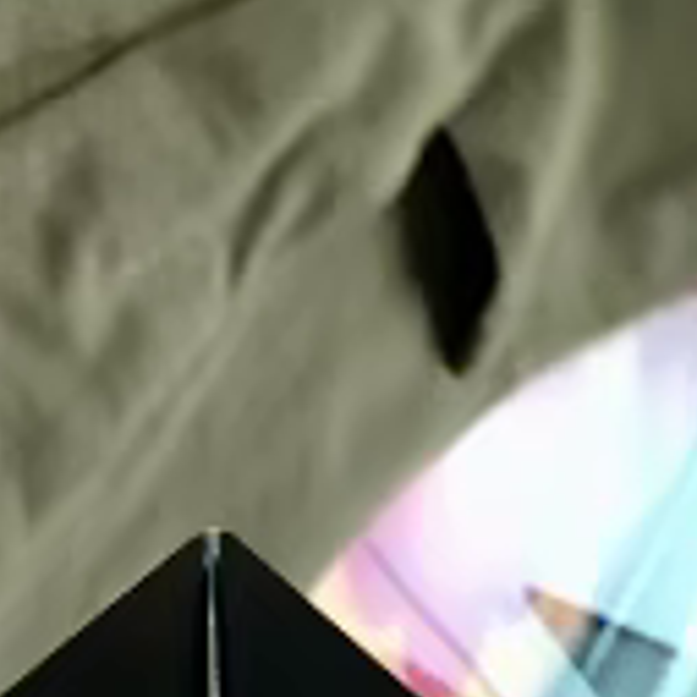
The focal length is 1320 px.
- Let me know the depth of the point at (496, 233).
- about 0.363 metres
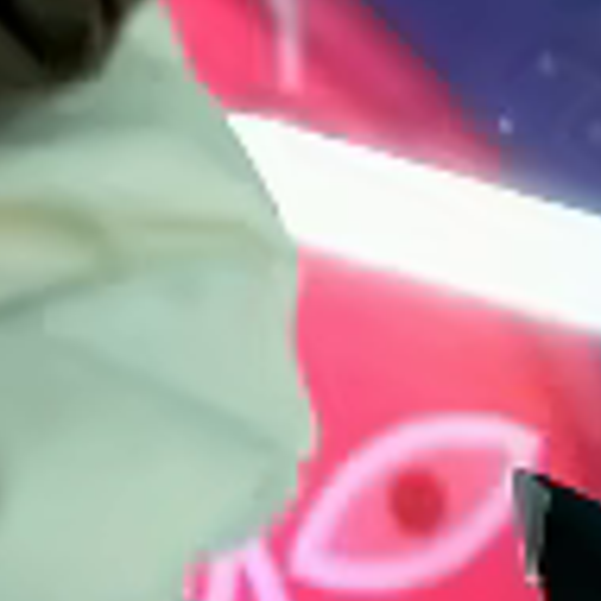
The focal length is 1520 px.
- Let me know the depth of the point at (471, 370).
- about 0.455 metres
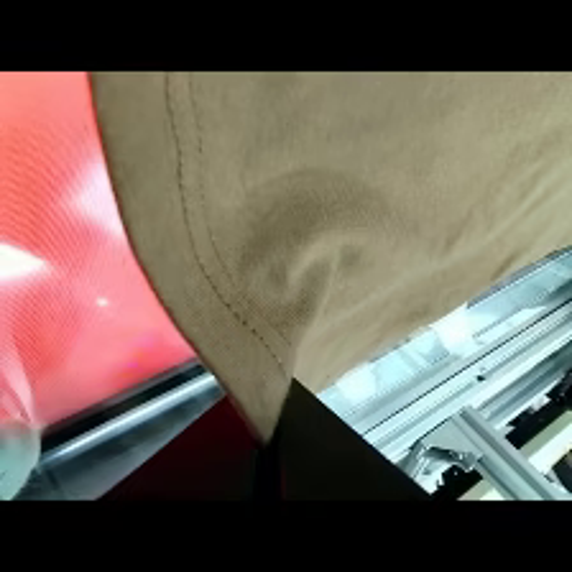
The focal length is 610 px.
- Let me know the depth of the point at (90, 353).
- about 0.190 metres
